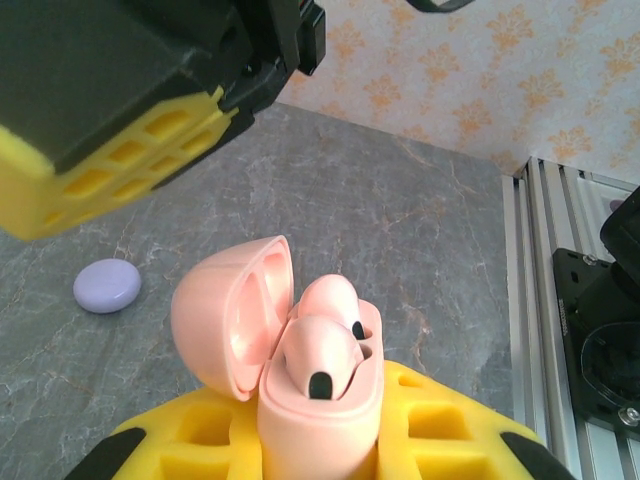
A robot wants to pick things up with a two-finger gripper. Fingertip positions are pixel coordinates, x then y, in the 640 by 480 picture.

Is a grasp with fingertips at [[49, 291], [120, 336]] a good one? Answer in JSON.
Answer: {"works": false, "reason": "slips"}

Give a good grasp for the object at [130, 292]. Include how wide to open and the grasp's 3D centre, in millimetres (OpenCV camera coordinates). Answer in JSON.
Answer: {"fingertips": [[62, 308], [154, 276]], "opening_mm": 71, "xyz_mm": [-168, 42, 322]}

